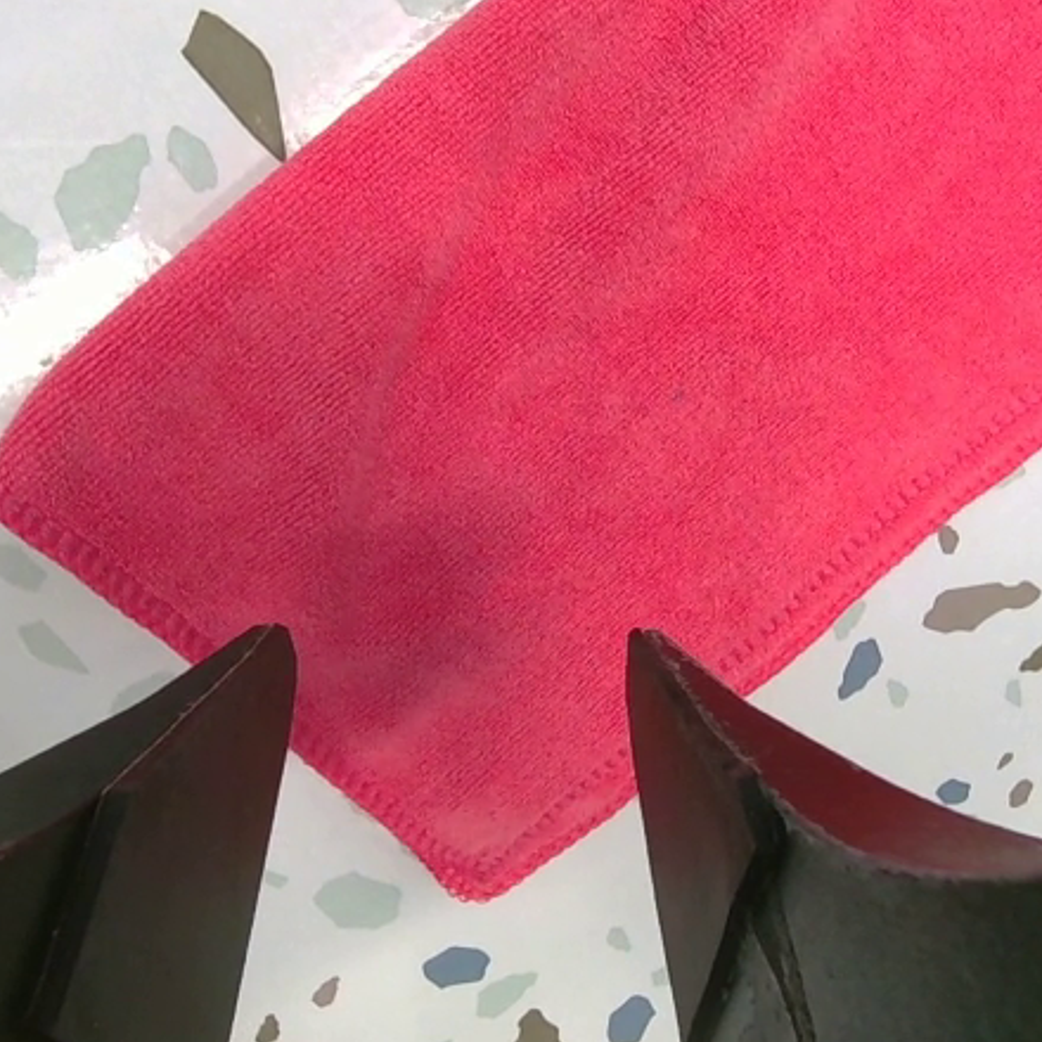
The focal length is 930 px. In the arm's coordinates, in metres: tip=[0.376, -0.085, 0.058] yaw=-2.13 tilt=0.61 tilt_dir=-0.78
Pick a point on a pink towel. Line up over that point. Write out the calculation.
Pink towel: at (759, 226)
Going straight down, the gripper lands at: (433, 561)
Gap right in the picture ≈ 0.067 m
Gap up in the picture ≈ 0.067 m
Picture right, in the arm's axes = (cos(yaw), sin(yaw)) = (cos(-2.13), sin(-2.13)) = (-0.531, -0.848)
Picture up, in the arm's axes = (-sin(yaw), cos(yaw)) = (0.848, -0.531)
Move = gap right × picture right + gap up × picture up = 0.067 × (-0.531, -0.848) + 0.067 × (0.848, -0.531) = (0.021, -0.092) m
Goal = tip + move = (0.376, -0.085) + (0.021, -0.092) = (0.397, -0.177) m
Distance to move = √(0.021² + (-0.092)²) = 0.094 m
Lined up to begin with (within 0.02 m)? 0.094 ≥ 0.02, so no
